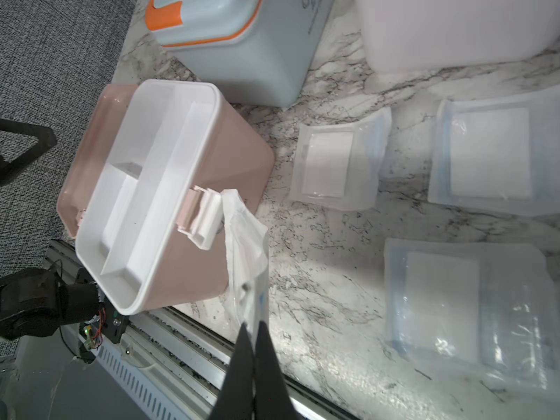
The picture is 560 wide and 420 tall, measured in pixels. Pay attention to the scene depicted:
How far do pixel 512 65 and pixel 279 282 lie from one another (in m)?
0.302

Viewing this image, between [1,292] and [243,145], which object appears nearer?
[243,145]

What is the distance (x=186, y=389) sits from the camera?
0.307 metres

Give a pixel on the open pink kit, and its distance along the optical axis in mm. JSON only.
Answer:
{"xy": [239, 163], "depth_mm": 252}

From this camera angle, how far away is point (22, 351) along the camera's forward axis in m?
0.514

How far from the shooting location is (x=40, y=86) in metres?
0.517

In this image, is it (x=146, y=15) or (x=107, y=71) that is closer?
(x=146, y=15)

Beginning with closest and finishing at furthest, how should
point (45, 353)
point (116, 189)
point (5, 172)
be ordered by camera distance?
point (5, 172), point (116, 189), point (45, 353)

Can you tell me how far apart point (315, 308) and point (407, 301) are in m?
0.088

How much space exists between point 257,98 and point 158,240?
0.221 meters

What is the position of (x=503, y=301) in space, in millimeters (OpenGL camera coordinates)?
(173, -66, -207)

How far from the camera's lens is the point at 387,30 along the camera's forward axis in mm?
224

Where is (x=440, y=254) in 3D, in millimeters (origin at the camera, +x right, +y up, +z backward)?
(142, -37, -230)

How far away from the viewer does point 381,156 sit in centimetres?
27.1

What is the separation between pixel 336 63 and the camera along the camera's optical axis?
32.2 cm

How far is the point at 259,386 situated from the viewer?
0.064 metres

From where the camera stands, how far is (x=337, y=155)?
0.292 metres

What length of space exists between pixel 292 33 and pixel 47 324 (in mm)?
518
